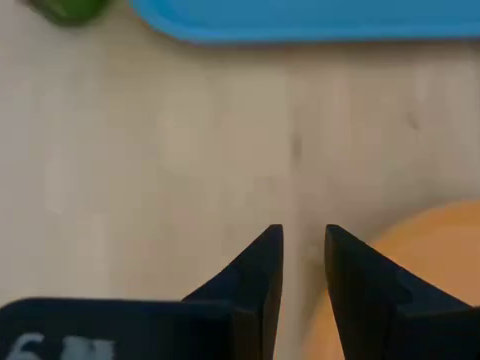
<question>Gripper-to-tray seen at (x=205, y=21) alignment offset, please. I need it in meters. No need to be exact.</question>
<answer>0.06 meters to the left and 0.09 meters up</answer>
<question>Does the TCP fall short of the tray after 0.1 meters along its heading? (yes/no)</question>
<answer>Yes</answer>
